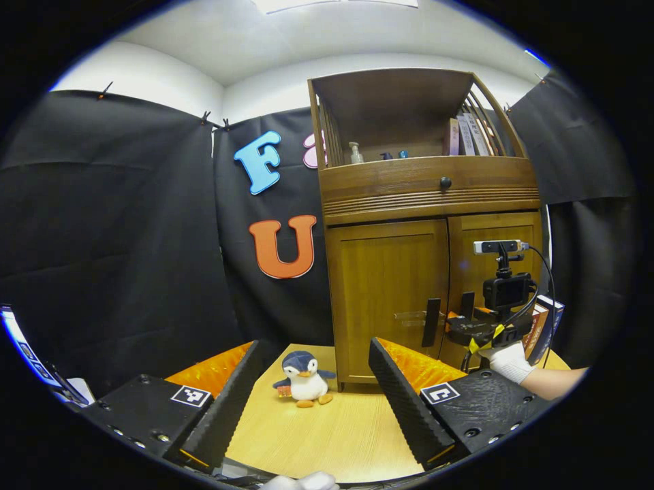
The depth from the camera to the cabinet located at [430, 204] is 41.0cm.
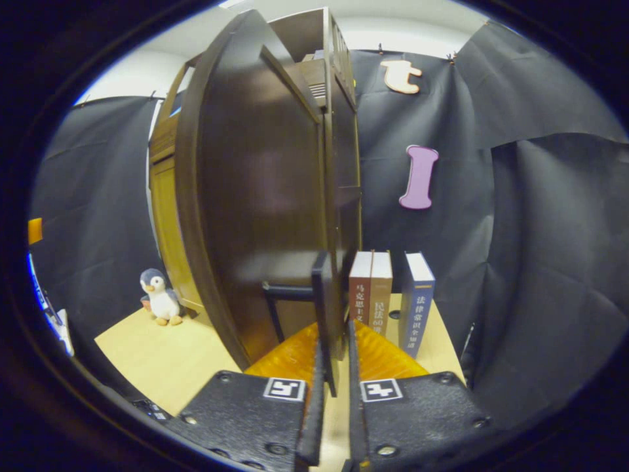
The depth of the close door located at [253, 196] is 12.4cm.
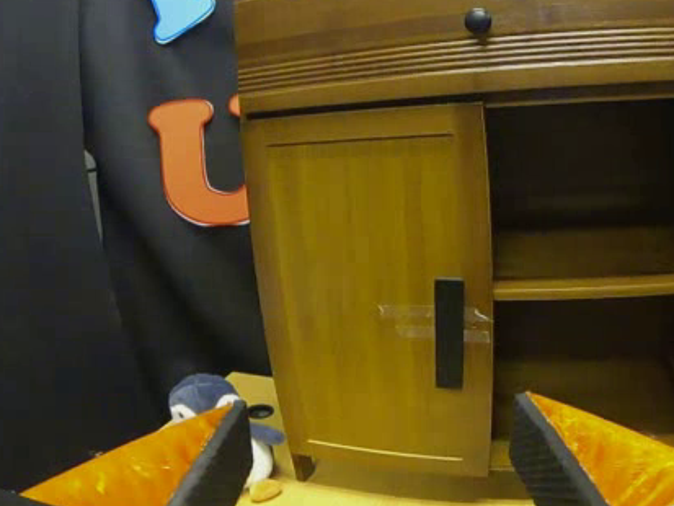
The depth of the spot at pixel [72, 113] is 97.0cm.
